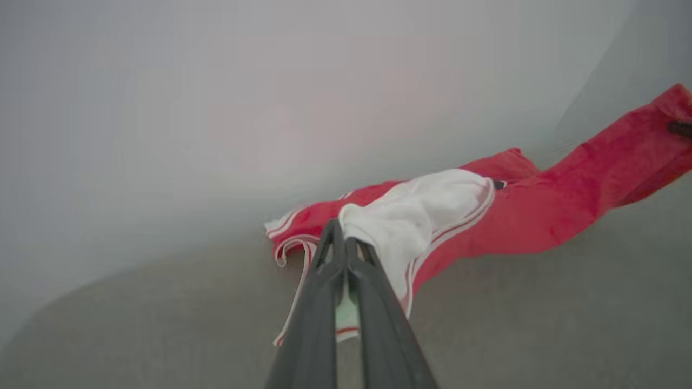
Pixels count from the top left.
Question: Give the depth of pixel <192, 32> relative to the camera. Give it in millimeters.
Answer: 261

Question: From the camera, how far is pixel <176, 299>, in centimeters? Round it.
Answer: 30

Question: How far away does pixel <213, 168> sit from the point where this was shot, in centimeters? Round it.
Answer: 39

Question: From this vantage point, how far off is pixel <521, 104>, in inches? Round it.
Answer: 17

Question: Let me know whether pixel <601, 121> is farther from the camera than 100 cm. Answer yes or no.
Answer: No

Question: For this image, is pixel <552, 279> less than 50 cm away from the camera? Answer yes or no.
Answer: Yes

